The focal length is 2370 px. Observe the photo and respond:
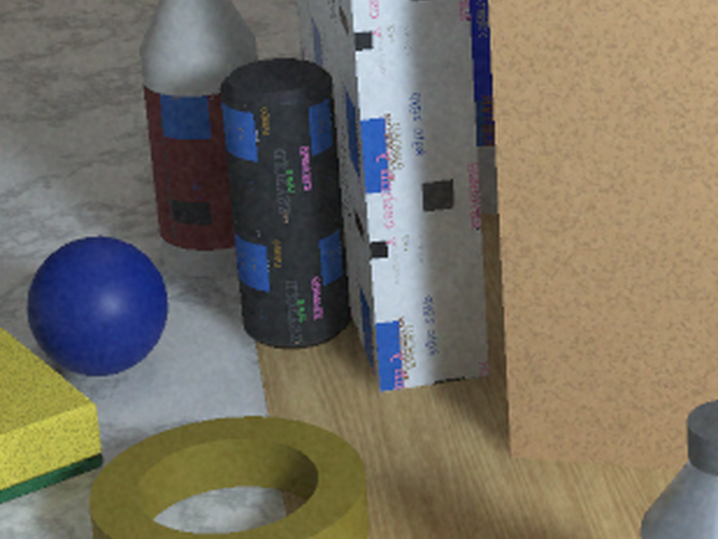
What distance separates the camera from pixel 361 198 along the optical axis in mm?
1083

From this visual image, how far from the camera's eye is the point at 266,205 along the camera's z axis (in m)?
1.118

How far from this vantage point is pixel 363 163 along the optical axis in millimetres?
1058

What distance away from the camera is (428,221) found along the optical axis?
1076 millimetres

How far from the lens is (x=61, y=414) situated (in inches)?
41.30

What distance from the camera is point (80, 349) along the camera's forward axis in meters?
1.114

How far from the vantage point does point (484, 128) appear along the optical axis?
4.130ft

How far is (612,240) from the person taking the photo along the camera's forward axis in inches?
38.84

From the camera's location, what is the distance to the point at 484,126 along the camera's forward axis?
1.258 meters
